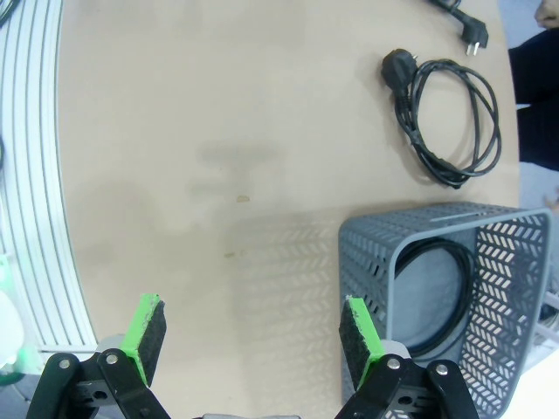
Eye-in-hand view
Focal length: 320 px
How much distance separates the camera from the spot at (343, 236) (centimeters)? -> 32.5 cm
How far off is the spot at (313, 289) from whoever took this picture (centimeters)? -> 34.1 cm
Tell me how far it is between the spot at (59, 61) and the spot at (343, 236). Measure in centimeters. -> 36.1 cm
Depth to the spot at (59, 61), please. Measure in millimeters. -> 249 mm
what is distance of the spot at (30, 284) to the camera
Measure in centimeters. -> 40.7 cm
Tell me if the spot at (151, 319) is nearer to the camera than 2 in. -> no
